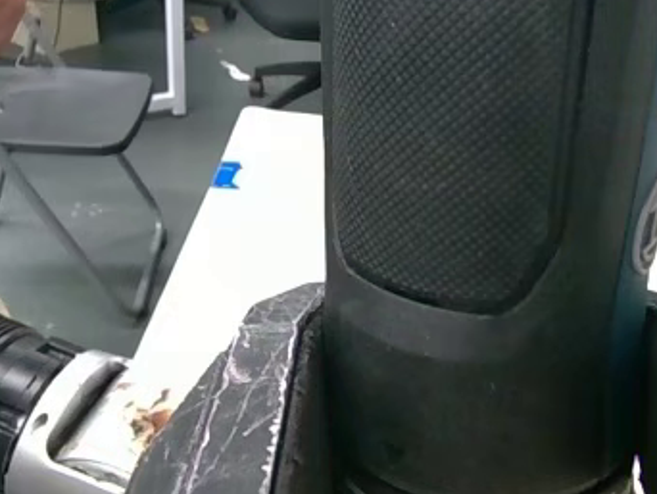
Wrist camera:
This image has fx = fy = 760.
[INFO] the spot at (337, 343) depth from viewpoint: 8.1 cm
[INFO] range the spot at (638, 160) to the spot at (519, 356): 2.1 cm
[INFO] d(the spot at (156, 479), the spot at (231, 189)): 50.7 cm
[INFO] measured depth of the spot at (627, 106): 6.2 cm
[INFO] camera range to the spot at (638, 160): 6.5 cm
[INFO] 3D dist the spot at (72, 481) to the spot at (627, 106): 24.1 cm
